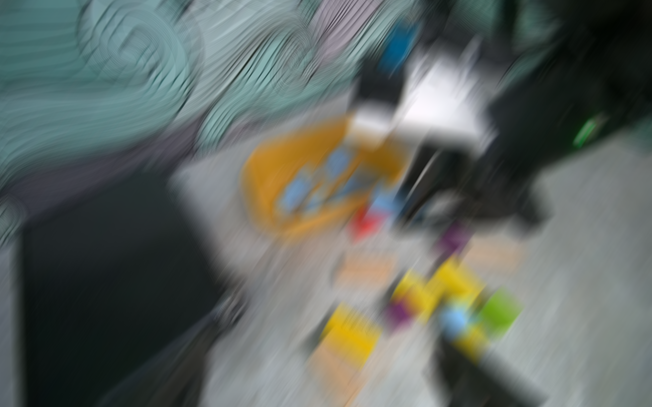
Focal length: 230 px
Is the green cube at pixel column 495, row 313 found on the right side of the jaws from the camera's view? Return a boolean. True
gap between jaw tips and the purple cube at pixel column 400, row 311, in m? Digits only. 0.220
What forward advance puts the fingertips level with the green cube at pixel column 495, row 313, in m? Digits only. 0.128
